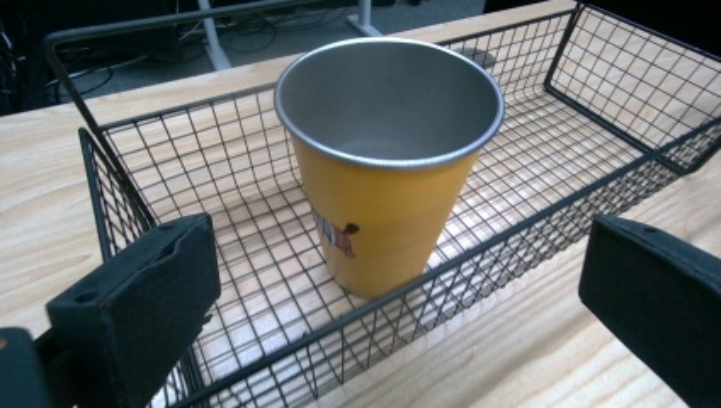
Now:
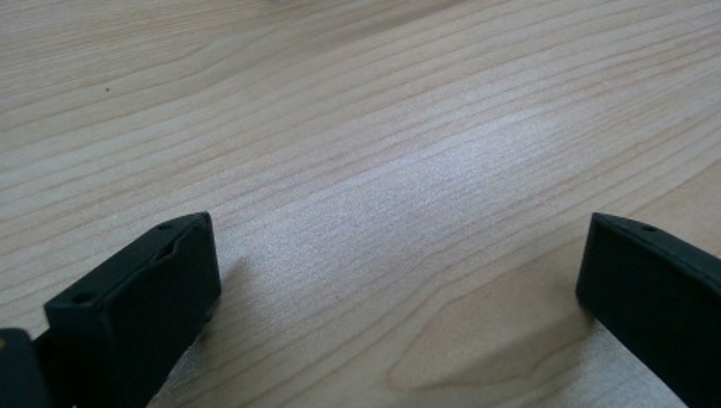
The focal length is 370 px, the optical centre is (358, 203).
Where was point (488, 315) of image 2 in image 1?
out of view
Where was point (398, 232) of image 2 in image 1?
out of view
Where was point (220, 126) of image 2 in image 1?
out of view
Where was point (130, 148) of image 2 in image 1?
out of view
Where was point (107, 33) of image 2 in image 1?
out of view
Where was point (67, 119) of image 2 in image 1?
out of view
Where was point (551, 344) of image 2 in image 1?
out of view
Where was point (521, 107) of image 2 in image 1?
out of view
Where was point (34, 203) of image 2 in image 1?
out of view
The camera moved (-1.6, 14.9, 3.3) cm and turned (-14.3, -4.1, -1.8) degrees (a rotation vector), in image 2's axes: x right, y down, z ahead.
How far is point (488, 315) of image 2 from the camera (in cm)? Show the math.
Match in image 1: out of view, so can't triangulate
Depth by eye ≈ 9.5 cm
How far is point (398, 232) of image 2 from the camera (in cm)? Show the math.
Match in image 1: out of view, so can't triangulate
Depth by eye ≈ 10.5 cm
